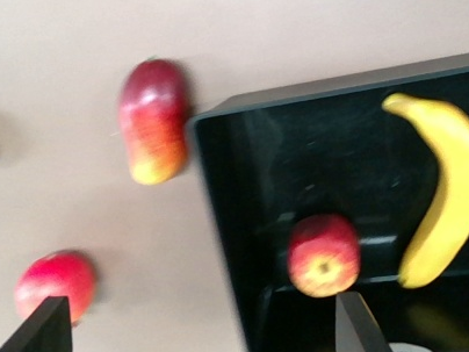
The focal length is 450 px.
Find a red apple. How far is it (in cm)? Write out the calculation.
Location: (64, 273)
Edges: (18, 281), (94, 288)
Span in the image = √((94 − 18)² + (288 − 281)²) = 76 px
Actual span ≈ 7.9 cm
Depth = focal length × actual span ÷ span in the image = 450 × 7.9 ÷ 76 = 46.8 cm
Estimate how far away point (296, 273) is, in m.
0.41
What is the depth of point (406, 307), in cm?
43.6
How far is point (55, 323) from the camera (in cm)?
13.8
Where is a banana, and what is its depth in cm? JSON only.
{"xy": [444, 126], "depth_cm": 37.6}
